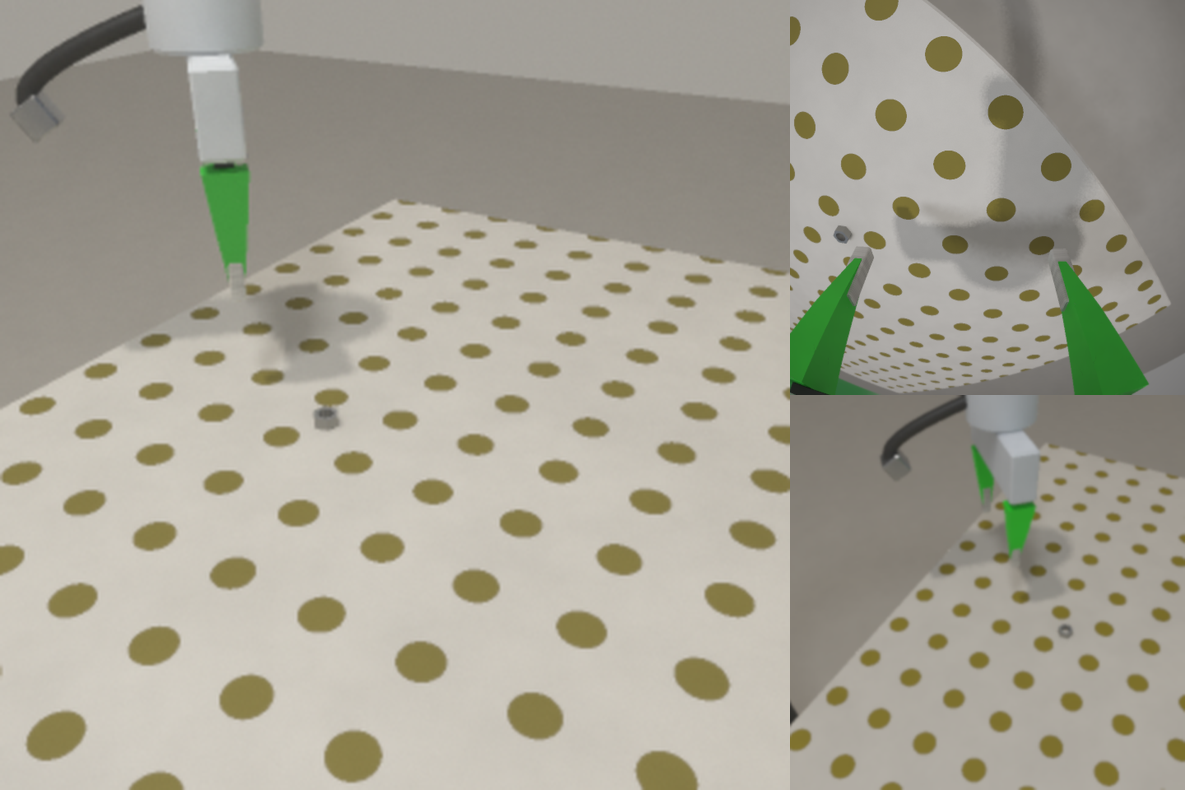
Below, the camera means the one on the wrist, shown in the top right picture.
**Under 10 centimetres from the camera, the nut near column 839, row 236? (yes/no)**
No

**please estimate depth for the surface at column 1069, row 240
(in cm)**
Approximately 22.7 centimetres

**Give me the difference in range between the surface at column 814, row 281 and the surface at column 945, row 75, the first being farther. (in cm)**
Approximately 12.6 centimetres

